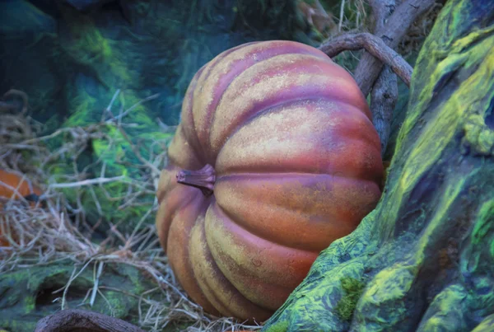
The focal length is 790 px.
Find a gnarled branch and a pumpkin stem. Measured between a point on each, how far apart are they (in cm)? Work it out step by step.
Gnarled branch: at (372, 49), depth ≈ 127.6 cm
Pumpkin stem: at (198, 179), depth ≈ 117.6 cm
Difference in the image plane ≈ 34.3 cm
Depth difference = 127.6 - 117.6 = 10.0 cm
Total distance = √(difference in the image plane² + depth difference²) = √(34.3² + 10.0²) = 35.7 cm
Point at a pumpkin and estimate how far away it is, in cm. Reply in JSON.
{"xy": [264, 174], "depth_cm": 109.9}
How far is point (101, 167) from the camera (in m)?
1.690
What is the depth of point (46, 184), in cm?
169.1
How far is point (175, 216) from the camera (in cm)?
125.5
